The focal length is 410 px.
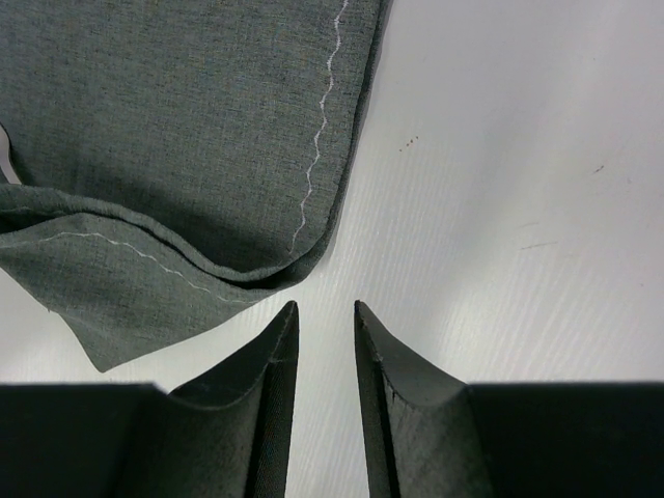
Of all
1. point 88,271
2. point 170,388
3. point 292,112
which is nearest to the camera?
point 292,112

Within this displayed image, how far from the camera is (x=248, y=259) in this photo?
291 millimetres

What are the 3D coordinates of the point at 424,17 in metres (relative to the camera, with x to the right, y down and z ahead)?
(0.053, -0.131, 0.226)

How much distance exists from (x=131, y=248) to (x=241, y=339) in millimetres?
104

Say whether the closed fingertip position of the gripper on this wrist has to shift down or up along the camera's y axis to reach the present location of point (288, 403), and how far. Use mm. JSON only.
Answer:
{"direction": "down", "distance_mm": 21}

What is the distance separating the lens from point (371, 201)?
261 millimetres

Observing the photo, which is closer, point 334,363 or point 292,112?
point 292,112

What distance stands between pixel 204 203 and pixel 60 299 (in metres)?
0.136

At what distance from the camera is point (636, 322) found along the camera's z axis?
239mm

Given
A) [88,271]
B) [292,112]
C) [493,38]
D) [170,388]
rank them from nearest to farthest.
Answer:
[493,38] → [292,112] → [88,271] → [170,388]

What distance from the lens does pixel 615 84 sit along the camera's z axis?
211 mm

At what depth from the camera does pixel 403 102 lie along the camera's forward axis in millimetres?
240

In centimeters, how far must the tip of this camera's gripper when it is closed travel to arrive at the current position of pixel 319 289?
13.8

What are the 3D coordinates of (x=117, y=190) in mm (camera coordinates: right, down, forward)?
(-159, -45, 303)

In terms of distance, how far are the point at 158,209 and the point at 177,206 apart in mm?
16

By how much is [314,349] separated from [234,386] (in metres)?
0.230

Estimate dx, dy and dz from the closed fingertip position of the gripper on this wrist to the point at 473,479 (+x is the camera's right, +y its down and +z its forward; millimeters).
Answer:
(15, 0, -112)

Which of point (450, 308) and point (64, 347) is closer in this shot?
point (450, 308)

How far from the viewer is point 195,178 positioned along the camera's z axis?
287 mm

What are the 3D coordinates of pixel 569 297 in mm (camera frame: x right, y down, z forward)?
(145, 29, 245)

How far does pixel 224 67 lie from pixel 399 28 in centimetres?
11.3

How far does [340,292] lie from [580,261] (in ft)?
0.489

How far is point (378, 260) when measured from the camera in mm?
270

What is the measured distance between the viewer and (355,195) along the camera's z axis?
262 millimetres

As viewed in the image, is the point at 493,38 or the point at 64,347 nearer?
the point at 493,38

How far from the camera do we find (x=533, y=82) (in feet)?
0.723

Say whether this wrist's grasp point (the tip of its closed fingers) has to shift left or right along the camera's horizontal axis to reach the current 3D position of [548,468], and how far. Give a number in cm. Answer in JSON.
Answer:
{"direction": "right", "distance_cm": 1.8}
